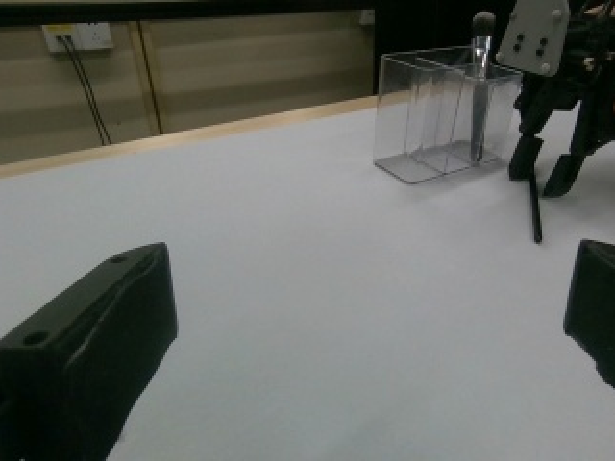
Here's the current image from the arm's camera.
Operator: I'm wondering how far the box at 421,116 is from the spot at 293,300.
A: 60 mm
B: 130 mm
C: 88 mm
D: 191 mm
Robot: D: 191 mm
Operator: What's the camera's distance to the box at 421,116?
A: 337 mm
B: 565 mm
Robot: A: 337 mm
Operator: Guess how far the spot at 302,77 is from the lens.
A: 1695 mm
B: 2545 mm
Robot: A: 1695 mm
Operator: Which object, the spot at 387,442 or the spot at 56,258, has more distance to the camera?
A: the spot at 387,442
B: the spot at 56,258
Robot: B: the spot at 56,258
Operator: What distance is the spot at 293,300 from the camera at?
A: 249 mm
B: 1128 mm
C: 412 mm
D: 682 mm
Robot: A: 249 mm
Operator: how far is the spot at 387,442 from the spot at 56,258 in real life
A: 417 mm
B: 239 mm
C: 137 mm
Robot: B: 239 mm
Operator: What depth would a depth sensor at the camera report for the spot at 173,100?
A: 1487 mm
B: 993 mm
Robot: A: 1487 mm
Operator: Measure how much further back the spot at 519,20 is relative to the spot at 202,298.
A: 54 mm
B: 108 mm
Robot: A: 54 mm
